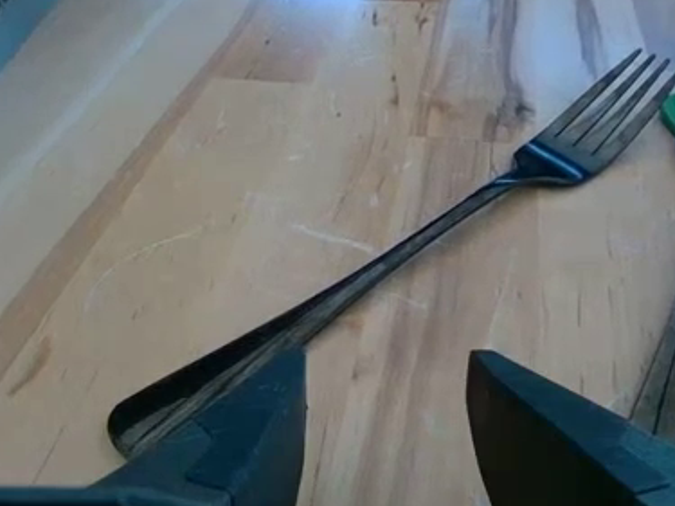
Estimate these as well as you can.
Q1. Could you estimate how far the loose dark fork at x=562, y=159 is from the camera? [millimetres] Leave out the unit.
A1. 190

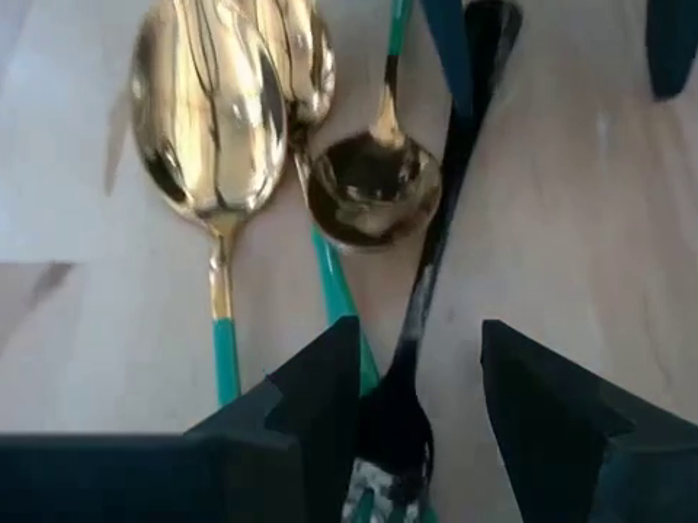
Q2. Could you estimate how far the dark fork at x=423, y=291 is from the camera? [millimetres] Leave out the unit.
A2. 124

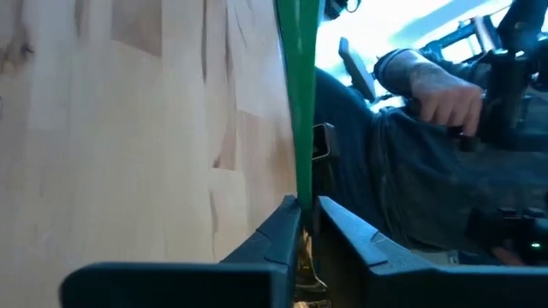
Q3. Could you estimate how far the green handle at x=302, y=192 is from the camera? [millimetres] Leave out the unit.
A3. 101

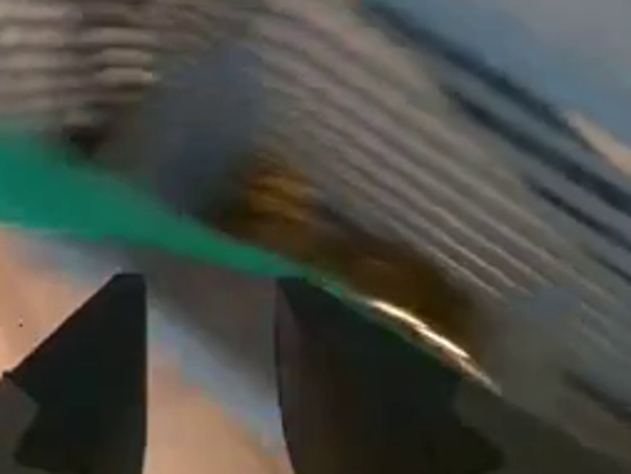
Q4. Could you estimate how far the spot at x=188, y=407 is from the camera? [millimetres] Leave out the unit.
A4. 304

